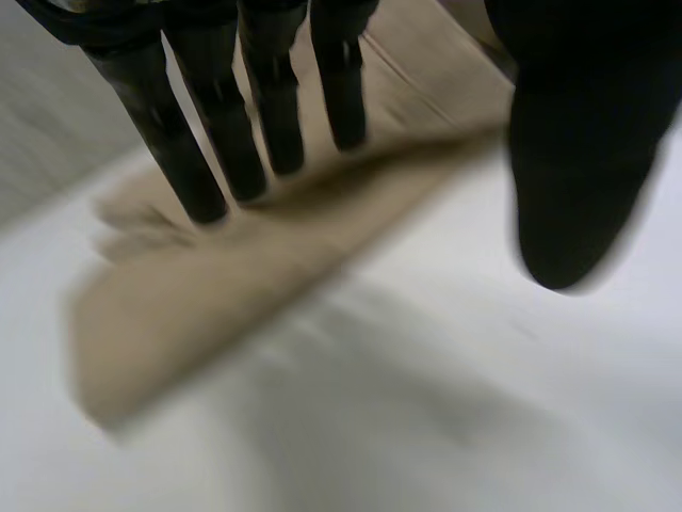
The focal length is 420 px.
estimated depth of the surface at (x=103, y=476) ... 8in
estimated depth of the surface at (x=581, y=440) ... 6in
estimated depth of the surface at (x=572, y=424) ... 7in
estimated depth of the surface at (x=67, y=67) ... 23in
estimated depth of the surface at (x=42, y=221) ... 22in
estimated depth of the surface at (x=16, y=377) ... 11in
